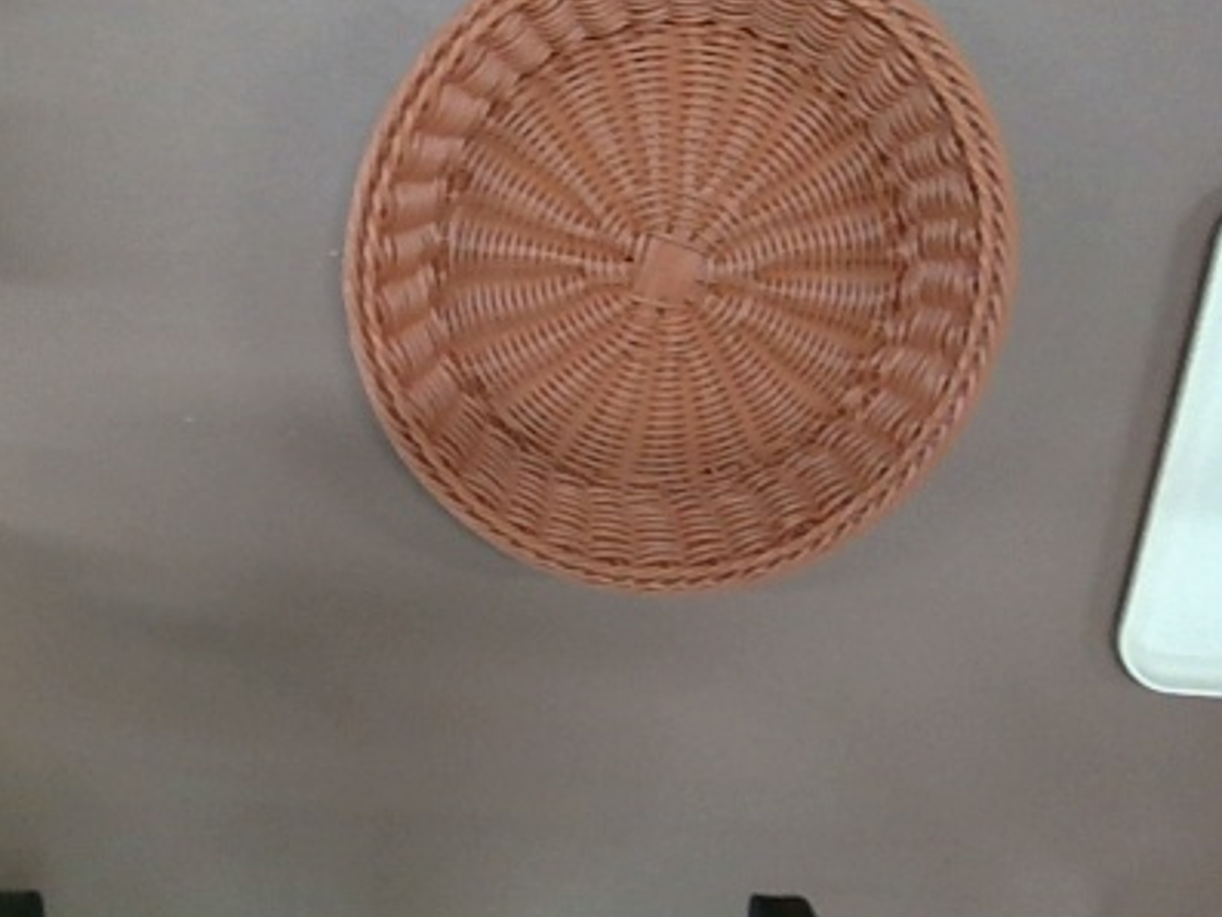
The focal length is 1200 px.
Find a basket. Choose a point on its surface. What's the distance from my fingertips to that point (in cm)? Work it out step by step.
Where the fingertips would meet: pixel (406, 915), depth ≈ 16.3 cm
Basket: pixel (681, 253), depth ≈ 56.6 cm
Forward = object depth - fingertip depth = 56.6 - 16.3 = 40.3 cm
Right of the fingertips ≈ 10.1 cm
Down from the fingertips ≈ -18.5 cm
Total distance = sqrt(forward^2 + right^2 + down^2) = sqrt(40.3^2 + 10.1^2 + (-18.5)^2) = 45.5 cm
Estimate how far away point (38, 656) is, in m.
0.647
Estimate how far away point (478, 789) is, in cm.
66.6
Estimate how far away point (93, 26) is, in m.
0.551
